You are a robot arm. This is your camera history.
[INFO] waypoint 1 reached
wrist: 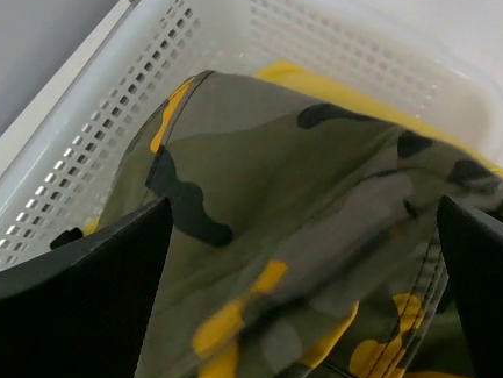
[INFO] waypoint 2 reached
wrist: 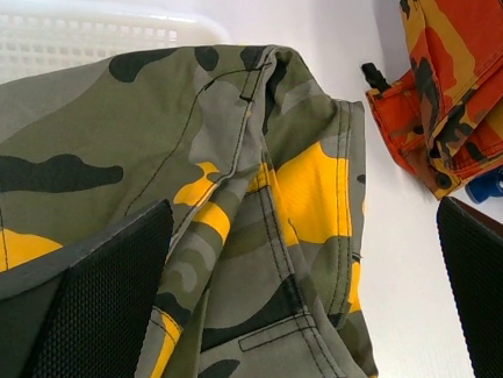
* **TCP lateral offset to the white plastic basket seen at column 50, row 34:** left 22 cm
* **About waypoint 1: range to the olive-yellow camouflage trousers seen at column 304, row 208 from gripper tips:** 10 cm
